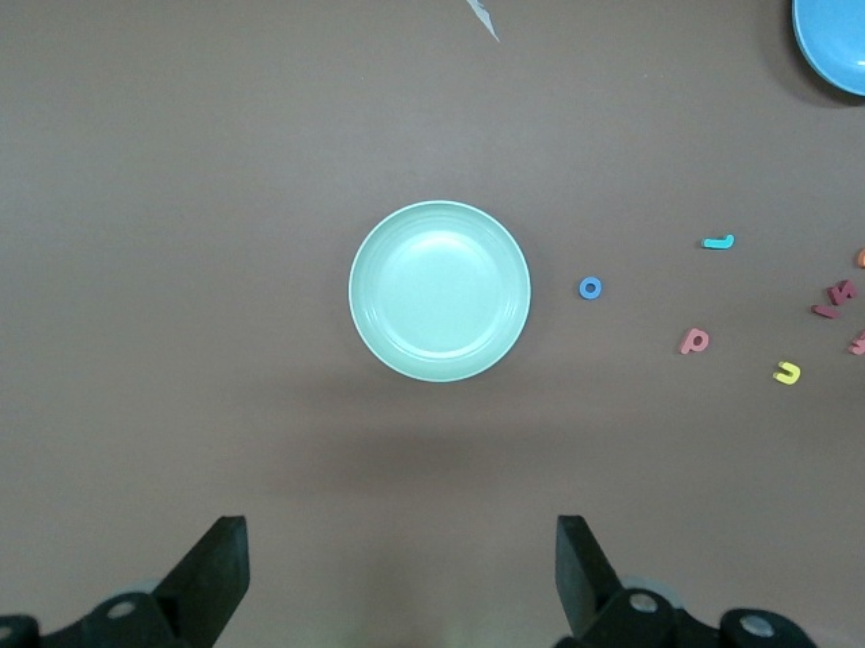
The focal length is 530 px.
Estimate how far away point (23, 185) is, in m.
0.574
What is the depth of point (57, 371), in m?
0.607
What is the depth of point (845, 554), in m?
0.640
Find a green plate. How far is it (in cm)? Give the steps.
Location: (439, 286)
Endpoints: (349, 291), (530, 291)
Apparent span = 530 - 349 = 181 px
Real span ~ 19.6 cm
Distance from the camera = focal length * real span / apparent span = 530 * 19.6 / 181 = 57.4 cm
